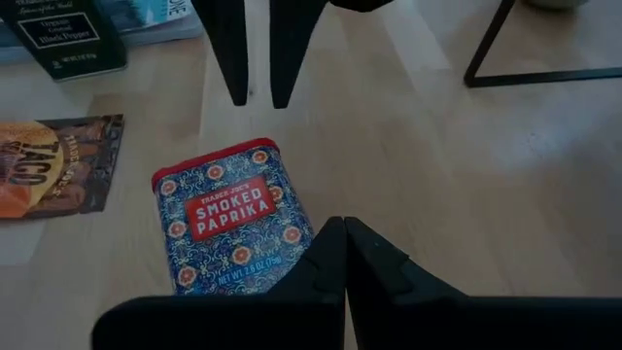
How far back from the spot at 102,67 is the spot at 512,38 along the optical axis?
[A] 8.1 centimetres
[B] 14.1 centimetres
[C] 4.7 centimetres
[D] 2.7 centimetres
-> C
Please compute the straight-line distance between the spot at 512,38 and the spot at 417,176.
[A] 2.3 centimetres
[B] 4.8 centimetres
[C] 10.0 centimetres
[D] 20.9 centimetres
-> D
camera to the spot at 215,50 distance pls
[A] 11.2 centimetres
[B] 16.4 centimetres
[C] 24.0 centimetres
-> B
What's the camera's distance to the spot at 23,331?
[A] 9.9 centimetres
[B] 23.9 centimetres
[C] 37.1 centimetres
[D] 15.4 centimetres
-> D
